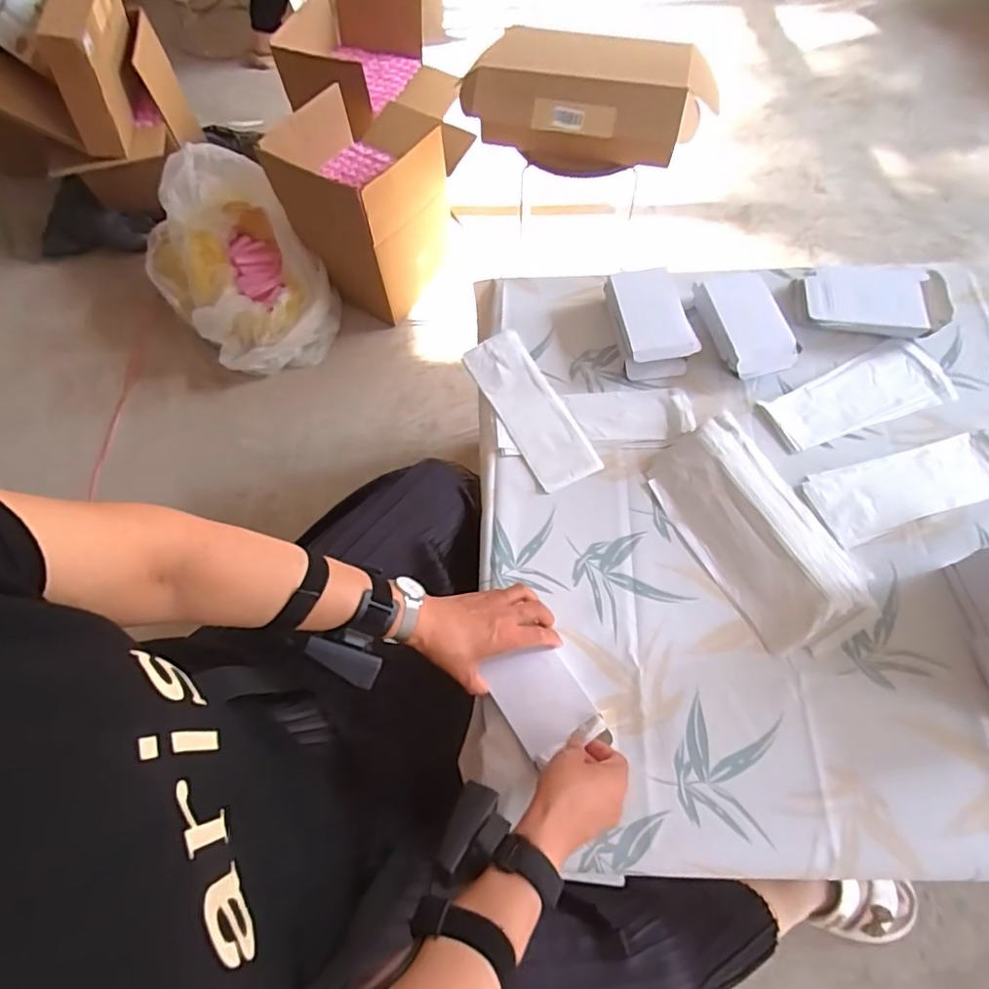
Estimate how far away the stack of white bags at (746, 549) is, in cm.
66.7
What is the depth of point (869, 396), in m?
0.77
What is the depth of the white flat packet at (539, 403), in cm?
77.4
